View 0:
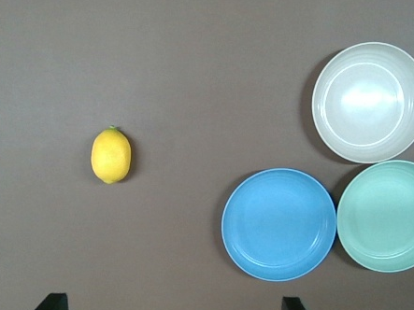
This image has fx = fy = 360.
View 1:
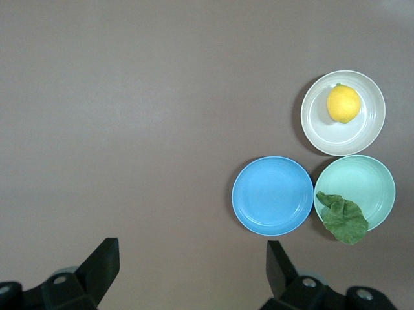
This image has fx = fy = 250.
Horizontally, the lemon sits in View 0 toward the left.
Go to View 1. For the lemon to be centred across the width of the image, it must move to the left.
